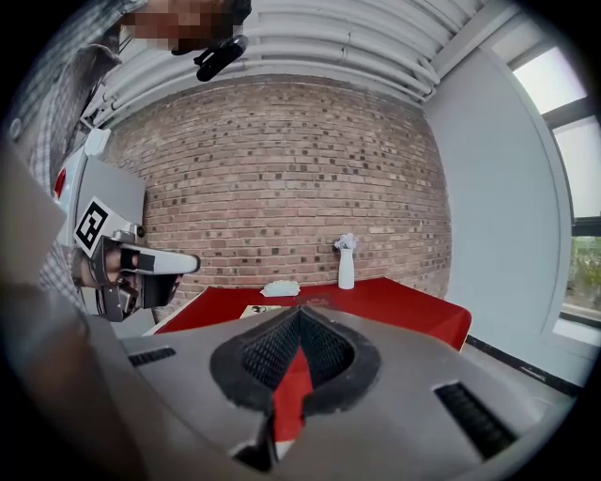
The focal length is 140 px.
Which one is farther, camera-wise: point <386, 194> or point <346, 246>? Point <386, 194>.
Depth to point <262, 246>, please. 0.842m.
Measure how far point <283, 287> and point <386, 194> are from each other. 0.955m.
